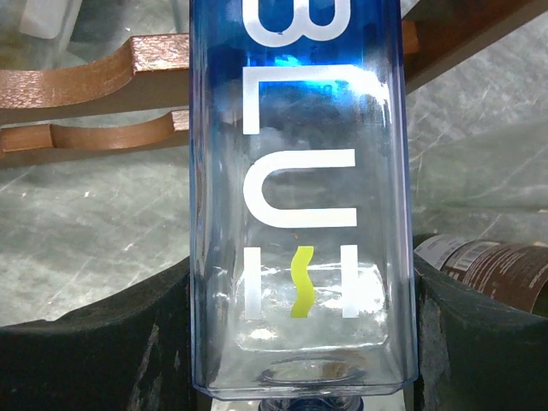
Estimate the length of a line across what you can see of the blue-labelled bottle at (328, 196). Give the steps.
Physical size ≈ 5.6 cm
Edge pixels: (193, 200), (409, 195)
Size in the image = √((409 - 193)² + (200 - 195)²) = 216 px
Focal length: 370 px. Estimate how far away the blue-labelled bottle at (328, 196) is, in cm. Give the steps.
Depth = focal length · physical size / size in the image = 370 · 5.6 / 216 = 9.6 cm
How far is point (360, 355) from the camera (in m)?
0.090
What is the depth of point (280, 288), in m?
0.091
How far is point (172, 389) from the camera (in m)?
0.089
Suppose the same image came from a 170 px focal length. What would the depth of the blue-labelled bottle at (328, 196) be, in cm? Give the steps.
Depth = focal length · physical size / size in the image = 170 · 5.6 / 216 = 4.4 cm
